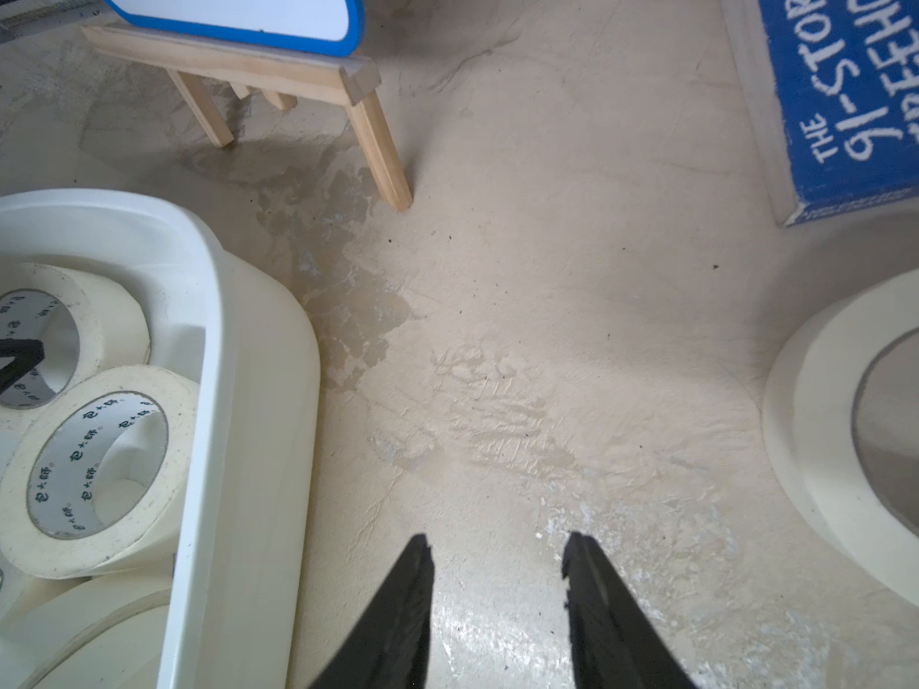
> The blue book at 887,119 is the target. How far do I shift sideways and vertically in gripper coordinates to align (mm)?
Right: 156 mm, then up: 93 mm
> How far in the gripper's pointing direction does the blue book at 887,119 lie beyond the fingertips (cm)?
11.7 cm
